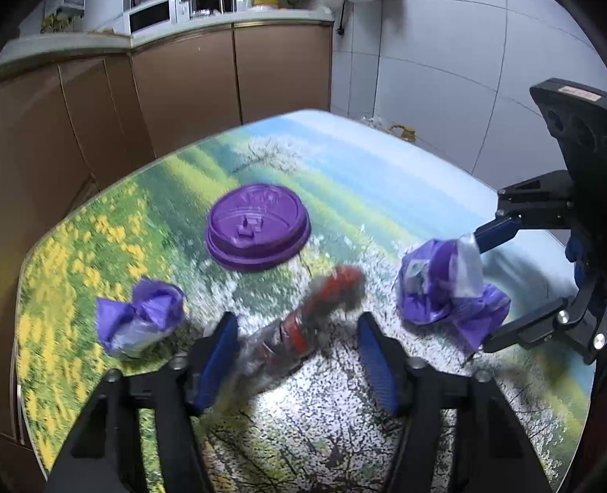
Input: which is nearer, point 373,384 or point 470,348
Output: The closer one is point 373,384.
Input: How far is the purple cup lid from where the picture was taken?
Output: That's 16.5 centimeters.
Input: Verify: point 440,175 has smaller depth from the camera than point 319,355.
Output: No
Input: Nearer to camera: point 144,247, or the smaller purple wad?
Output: The smaller purple wad, it seems.
